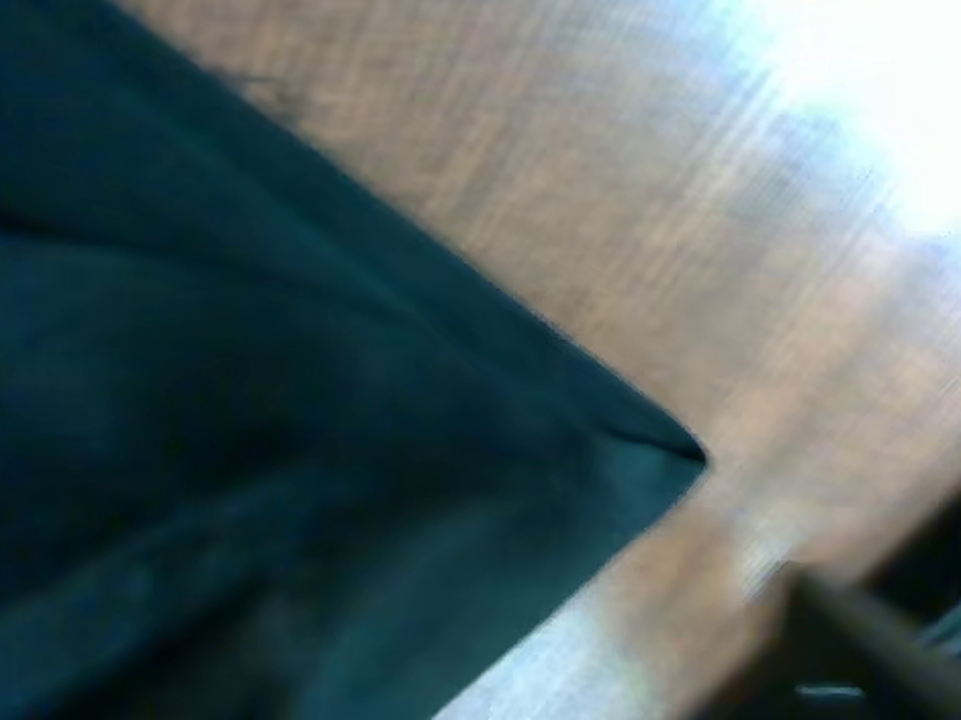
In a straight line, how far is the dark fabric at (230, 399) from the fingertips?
About 6.0cm
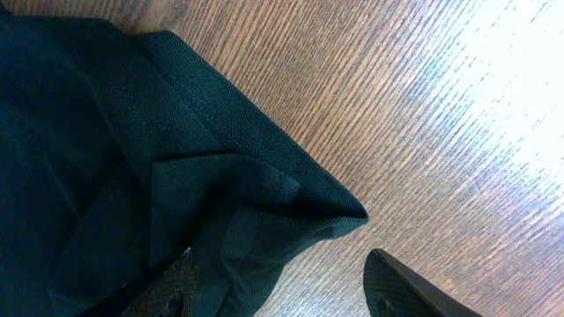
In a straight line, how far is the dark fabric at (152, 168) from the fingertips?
About 8.1cm
